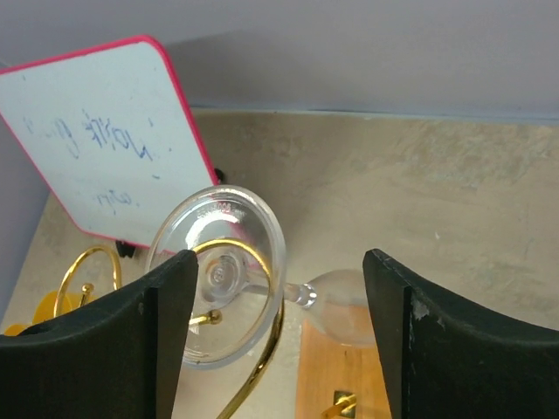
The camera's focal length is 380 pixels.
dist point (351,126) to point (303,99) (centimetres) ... 7.9
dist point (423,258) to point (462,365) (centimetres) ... 39.1
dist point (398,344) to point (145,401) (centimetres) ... 6.7
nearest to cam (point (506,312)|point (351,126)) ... point (506,312)
